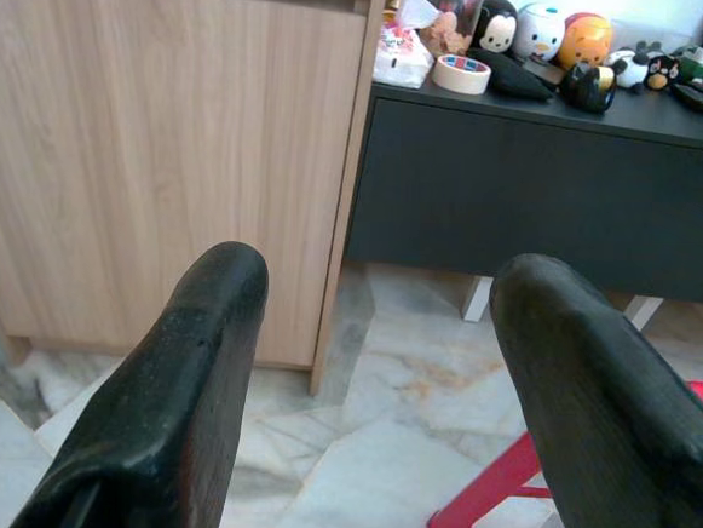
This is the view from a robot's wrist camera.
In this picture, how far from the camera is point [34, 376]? Roughly 916 mm
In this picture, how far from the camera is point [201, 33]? Roughly 548 mm
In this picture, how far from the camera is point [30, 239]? Roughly 734 mm
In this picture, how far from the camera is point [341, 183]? Roughly 681 mm
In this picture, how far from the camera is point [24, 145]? Roughly 635 mm
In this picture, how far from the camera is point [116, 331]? Roughly 867 mm
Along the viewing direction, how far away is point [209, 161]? Roughly 654 mm
